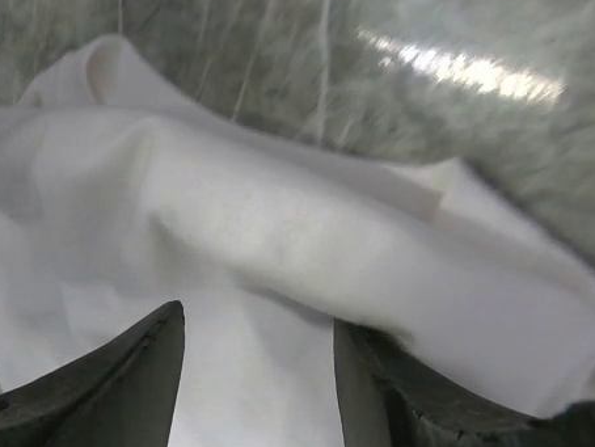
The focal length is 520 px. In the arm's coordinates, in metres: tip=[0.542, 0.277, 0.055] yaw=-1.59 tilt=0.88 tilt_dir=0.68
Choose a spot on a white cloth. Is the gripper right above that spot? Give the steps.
White cloth: at (126, 199)
Spot straight below the gripper: (290, 298)
Gap right in the image ≈ -0.063 m
Gap up in the image ≈ 0.026 m
Image right, in the arm's axes = (cos(yaw), sin(yaw)) = (cos(-1.59), sin(-1.59)) = (-0.019, -1.000)
Image up, in the arm's axes = (-sin(yaw), cos(yaw)) = (1.000, -0.019)
Move = gap right × image right + gap up × image up = -0.063 × (-0.019, -1.000) + 0.026 × (1.000, -0.019) = (0.027, 0.063) m
New position = tip + move = (0.542, 0.277) + (0.027, 0.063) = (0.569, 0.340) m
Length of the move = √(0.027² + 0.063²) = 0.069 m
Lined up (within 0.02 m)? 0.069 ≥ 0.02, so no
